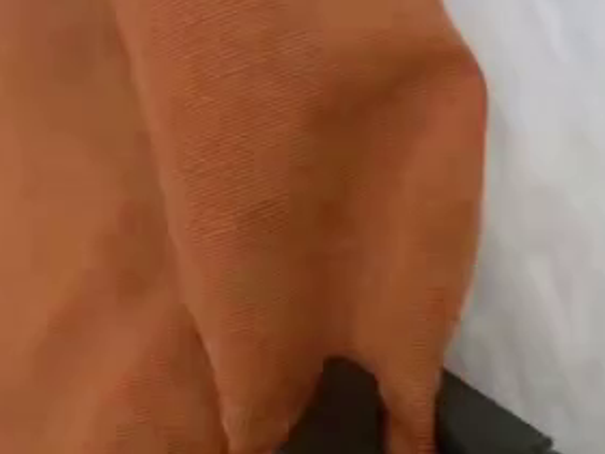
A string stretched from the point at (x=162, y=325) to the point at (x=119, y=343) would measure 0.8 cm.
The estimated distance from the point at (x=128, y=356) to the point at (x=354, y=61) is 6.1 cm.
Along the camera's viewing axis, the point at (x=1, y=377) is 12.0 cm out.
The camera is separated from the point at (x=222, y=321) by 11.0 cm.
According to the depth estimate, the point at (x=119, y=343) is 11.8 cm from the camera.
